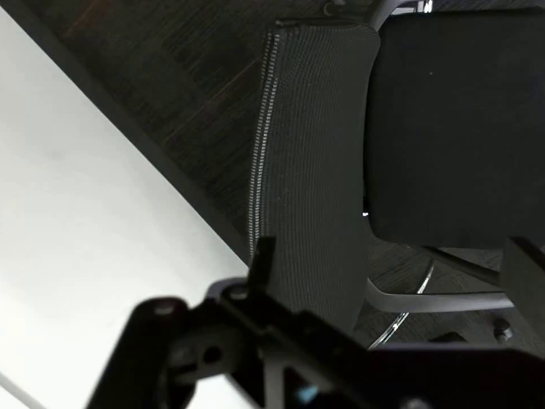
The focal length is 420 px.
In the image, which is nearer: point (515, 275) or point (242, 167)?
point (515, 275)

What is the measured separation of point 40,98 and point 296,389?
4.370 feet

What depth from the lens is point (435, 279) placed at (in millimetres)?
1471

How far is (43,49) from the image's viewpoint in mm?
1345

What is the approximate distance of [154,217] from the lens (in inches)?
52.39

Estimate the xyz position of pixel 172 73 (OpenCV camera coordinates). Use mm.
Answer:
(-312, -414, 1354)

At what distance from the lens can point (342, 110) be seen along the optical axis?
511mm

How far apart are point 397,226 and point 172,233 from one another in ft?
2.464

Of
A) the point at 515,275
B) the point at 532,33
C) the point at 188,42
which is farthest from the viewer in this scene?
the point at 188,42

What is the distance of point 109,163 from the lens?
130.3 cm

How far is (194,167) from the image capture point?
1481 mm

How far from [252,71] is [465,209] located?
2.536ft

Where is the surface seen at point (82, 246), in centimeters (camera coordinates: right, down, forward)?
(-46.1, 10.3, 106.3)

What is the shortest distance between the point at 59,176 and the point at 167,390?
45.82 inches

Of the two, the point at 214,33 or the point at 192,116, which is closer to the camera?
the point at 214,33

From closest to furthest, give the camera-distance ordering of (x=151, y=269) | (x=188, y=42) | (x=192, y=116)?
1. (x=151, y=269)
2. (x=188, y=42)
3. (x=192, y=116)

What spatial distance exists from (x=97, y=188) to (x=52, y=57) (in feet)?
1.565

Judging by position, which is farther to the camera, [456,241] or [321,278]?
[456,241]

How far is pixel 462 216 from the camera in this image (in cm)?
86.4

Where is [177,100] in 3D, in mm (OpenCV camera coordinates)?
(-304, -338, 1389)

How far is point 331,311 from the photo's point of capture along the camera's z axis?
24.08 inches

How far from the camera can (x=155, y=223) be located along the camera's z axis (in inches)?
52.15

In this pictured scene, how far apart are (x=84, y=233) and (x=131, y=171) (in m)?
0.326
